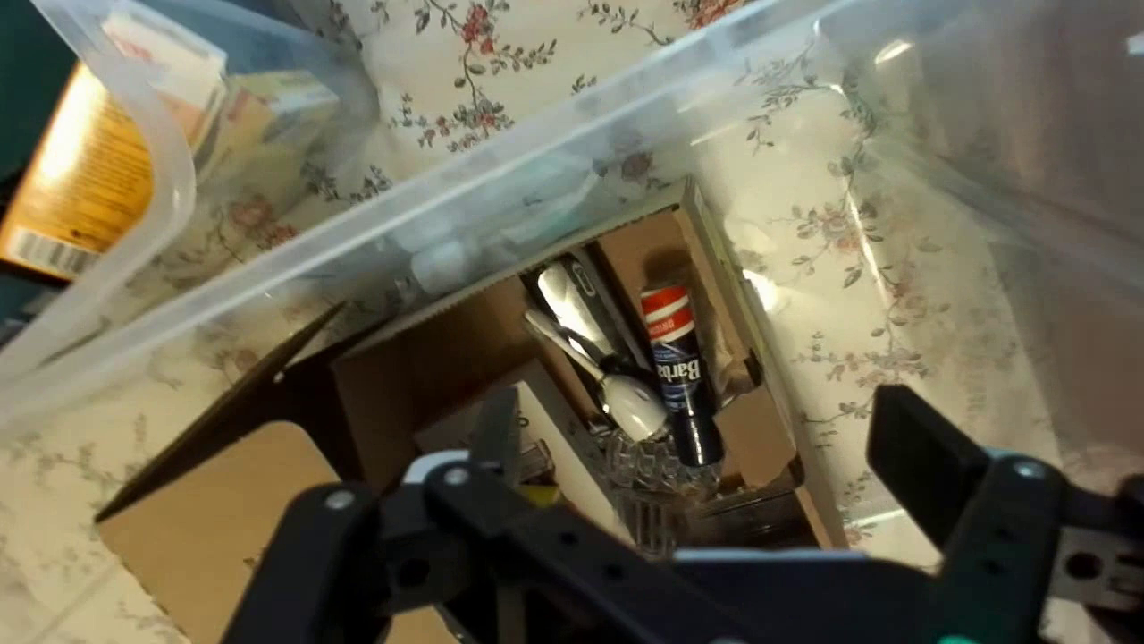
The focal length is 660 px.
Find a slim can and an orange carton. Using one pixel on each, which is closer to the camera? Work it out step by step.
Slim can: at (674, 359), depth: about 42.8 cm
Orange carton: at (80, 179), depth: about 30.8 cm
Depths: 30.8 < 42.8
Closer: orange carton
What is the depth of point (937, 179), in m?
0.40
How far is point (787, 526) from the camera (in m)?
0.50
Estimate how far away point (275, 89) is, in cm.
34.3
